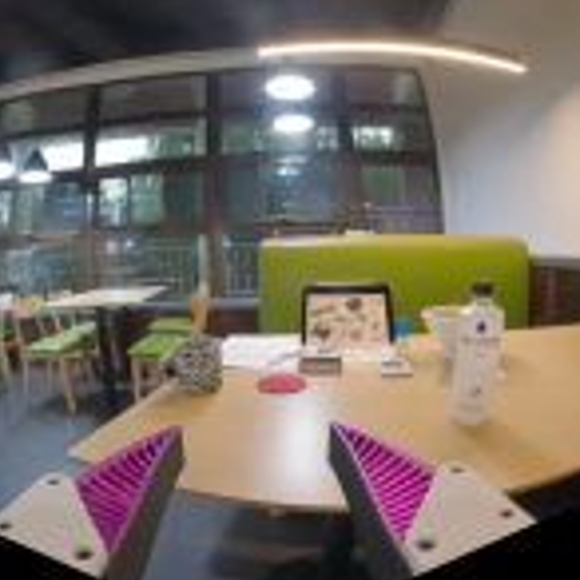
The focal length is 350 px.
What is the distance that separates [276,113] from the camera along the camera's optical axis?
318.8 cm

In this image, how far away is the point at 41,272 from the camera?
306.1 centimetres

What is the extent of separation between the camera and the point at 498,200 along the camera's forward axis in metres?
2.103

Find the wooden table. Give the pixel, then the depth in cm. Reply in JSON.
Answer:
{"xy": [248, 442], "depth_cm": 40.4}

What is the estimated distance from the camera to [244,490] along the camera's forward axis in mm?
300

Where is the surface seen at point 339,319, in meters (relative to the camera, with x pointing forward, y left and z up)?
(0.919, -0.133, -0.079)

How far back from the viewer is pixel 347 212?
3.280 metres

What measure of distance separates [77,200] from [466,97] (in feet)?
12.659

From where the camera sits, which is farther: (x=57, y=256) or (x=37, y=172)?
(x=57, y=256)

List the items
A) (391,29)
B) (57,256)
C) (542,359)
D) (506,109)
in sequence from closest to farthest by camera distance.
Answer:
(542,359), (506,109), (391,29), (57,256)

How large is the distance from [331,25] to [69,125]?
2.891 metres

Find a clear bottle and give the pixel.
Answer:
(478, 347)

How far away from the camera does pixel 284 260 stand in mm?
1518

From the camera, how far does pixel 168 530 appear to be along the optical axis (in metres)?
0.970

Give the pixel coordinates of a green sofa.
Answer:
(395, 276)

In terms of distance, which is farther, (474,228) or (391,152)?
(391,152)

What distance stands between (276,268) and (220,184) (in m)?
2.082

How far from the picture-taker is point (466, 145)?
8.138ft

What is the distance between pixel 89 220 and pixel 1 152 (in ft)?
4.994

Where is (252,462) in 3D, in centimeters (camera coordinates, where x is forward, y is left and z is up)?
(35.6, 3.9, -19.5)
